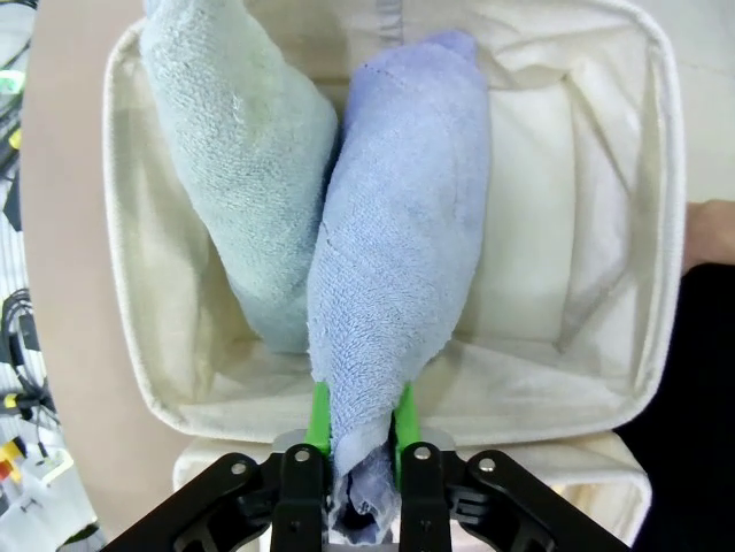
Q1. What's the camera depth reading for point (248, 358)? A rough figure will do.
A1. 28 cm

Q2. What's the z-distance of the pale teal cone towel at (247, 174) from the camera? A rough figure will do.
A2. 15 cm

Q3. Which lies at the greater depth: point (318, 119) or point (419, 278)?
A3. point (318, 119)

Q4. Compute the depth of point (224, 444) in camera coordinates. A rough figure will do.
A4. 21 cm

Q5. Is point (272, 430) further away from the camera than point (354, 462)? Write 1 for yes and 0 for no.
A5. 1

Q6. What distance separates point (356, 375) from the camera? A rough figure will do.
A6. 12 cm

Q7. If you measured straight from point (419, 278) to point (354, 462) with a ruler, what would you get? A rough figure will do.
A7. 7 cm

